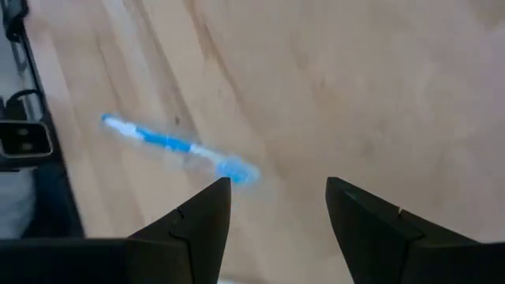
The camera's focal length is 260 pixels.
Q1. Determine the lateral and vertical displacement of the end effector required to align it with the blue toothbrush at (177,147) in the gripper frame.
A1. It's 8 centimeters to the left and 3 centimeters down.

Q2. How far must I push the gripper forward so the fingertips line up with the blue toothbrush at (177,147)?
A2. 11 centimeters along the approach axis.

